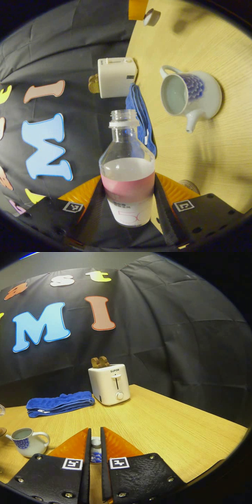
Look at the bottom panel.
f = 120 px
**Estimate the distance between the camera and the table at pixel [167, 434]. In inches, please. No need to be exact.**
around 9 inches

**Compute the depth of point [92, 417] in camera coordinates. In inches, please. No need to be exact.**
around 13 inches

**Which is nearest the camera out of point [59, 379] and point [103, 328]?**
point [59, 379]

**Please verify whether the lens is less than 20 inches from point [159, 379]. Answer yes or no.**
no

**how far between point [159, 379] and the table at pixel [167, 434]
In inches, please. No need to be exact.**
around 20 inches

